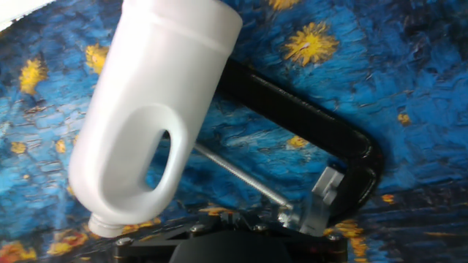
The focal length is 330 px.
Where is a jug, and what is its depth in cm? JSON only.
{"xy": [174, 39], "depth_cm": 32.5}
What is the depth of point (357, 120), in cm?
39.6
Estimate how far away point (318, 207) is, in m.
0.370
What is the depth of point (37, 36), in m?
0.478
